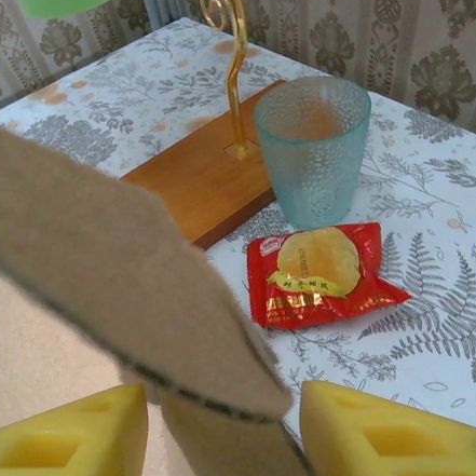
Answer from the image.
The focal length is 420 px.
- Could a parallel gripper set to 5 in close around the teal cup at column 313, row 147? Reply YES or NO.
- YES
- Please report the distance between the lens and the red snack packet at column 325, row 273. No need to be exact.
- around 11 in
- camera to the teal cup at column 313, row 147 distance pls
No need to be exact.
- around 10 in
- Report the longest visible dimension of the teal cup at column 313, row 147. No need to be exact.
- around 4 in
